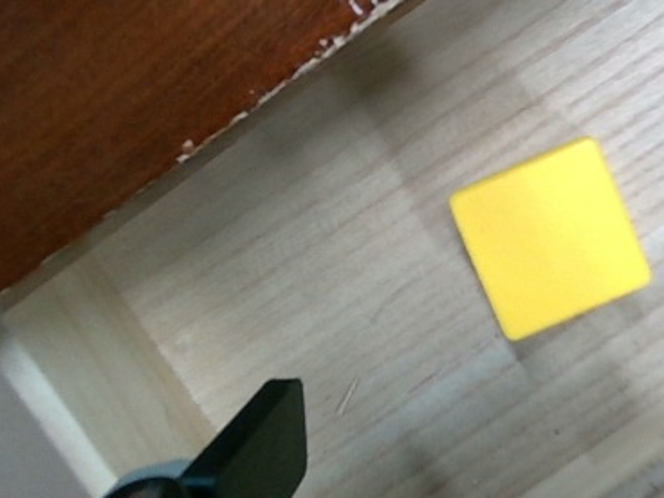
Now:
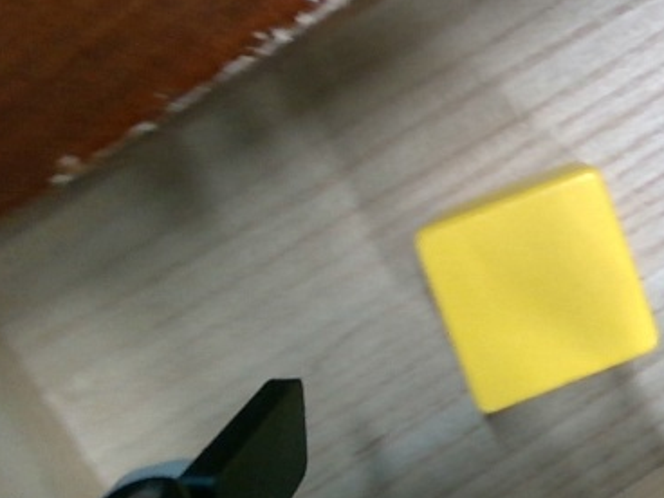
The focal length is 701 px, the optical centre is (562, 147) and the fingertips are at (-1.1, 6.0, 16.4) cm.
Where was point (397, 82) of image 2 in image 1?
[431, 77]
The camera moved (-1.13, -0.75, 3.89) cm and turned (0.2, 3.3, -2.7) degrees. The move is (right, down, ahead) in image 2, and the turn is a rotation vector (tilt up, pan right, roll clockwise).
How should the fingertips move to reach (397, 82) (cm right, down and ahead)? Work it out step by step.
Same point in image 1: (431, 77)
Lens distortion: small
Corrected for the turn = (431, 77) rotated by (-0.2, -3.3, 2.7) degrees = (392, 71)
Disparity in y = 71 - 82 = -11 px
Pixels from centre = 71 - 147 = -76 px
Depth = (focal length * move down - pixels from centre * move ahead) / disparity = (701 * (-0.75) - (-76) * 3.89) / (-11) = (-525.75 - (-295.64)) / (-11) = -230.11 / (-11) = 20.9 cm
Right of the camera = (x - centre x) * depth / focal length = (397 - 562) * 20.9 / 701 = -4.9 cm
Down from the camera = (y - centre y) * depth / focal length = (82 - 147) * 20.9 / 701 = -1.9 cm
From the fingertips = (right, down, depth) - fingertips = (-4.9, -1.9, 20.9) - (-1.1, 6.0, 16.4) = (-3.8, -7.9, 4.5) cm
Would the fingertips close on that exact spot? no
